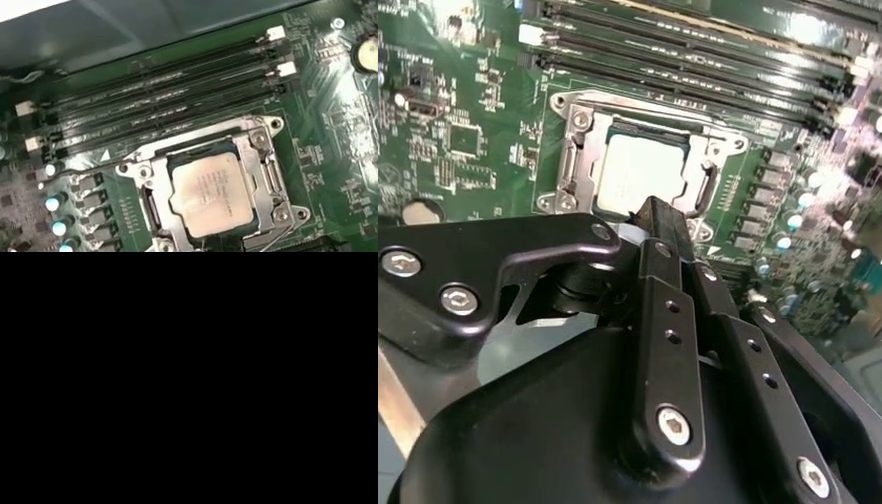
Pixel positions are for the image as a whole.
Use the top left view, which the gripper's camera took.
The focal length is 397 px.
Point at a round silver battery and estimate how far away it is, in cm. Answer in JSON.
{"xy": [372, 54], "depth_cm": 22.7}
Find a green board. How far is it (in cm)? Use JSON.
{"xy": [349, 143], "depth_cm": 23.3}
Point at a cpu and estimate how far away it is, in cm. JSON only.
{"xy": [210, 195], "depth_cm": 22.6}
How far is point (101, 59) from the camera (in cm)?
22.6
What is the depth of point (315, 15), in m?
0.234
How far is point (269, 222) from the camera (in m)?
0.226
